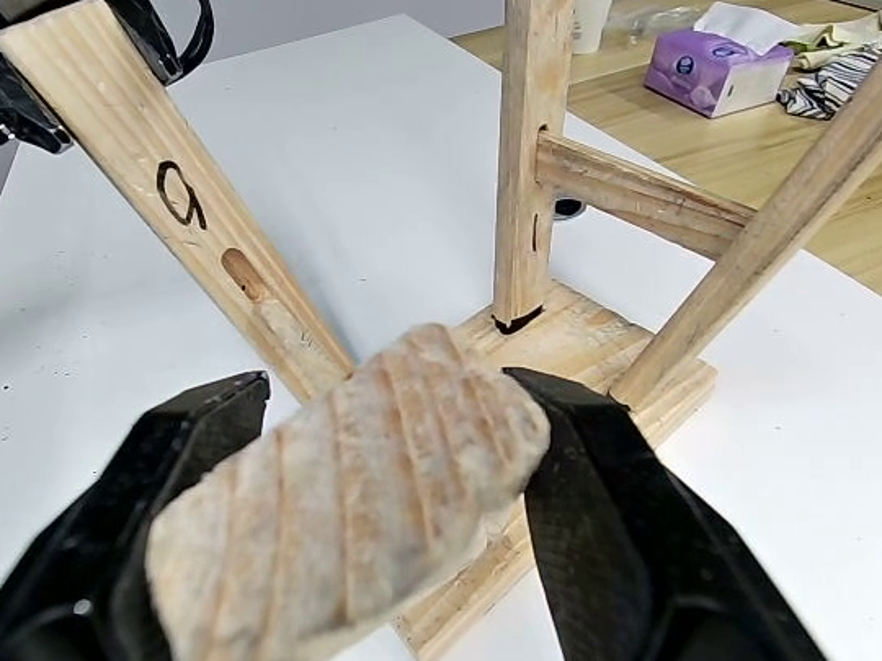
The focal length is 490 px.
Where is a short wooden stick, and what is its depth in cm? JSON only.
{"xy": [840, 172], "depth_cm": 13.8}
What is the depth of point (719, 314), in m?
0.19
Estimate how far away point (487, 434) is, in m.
0.07
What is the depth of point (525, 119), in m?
0.22
